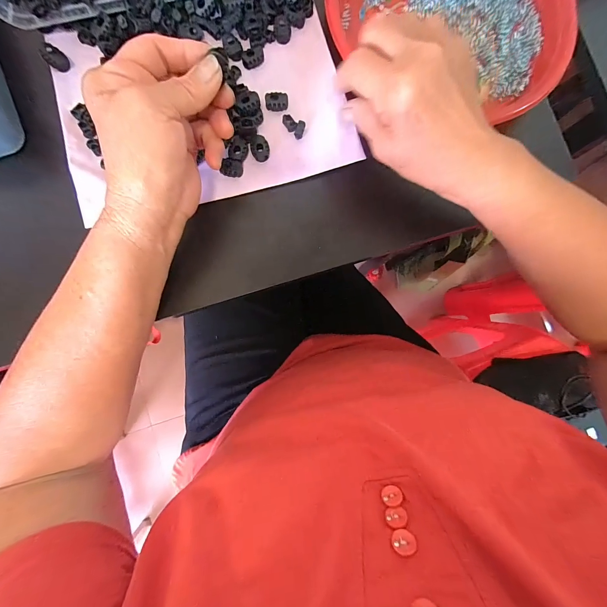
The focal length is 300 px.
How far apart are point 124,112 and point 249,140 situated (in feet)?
0.400

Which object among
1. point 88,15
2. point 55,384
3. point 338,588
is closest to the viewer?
point 338,588

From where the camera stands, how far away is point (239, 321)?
0.384m

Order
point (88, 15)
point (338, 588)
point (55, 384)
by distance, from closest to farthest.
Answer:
point (338, 588), point (55, 384), point (88, 15)

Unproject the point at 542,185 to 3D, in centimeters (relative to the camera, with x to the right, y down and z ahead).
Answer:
(16.9, -8.3, 20.9)

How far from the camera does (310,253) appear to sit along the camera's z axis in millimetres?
288

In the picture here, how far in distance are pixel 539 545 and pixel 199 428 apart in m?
0.334

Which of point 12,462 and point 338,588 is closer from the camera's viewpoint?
point 338,588

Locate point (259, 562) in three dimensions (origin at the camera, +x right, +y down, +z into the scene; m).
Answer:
(-0.024, 0.138, 0.157)

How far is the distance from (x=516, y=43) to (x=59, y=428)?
1.719ft

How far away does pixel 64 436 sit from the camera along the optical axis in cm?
20.5

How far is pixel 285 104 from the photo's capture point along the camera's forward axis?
0.927ft

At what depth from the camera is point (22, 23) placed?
263 mm

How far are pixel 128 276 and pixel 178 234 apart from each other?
1.83 inches

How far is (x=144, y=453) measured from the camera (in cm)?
93.5

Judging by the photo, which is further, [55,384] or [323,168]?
[323,168]

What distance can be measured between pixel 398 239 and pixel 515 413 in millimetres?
171

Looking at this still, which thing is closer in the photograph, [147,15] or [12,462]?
[12,462]

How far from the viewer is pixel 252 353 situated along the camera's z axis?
1.285 feet

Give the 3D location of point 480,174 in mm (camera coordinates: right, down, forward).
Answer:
(120, -87, 201)

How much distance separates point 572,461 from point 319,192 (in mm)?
274

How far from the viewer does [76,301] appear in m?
0.195

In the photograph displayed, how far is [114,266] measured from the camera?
0.644ft
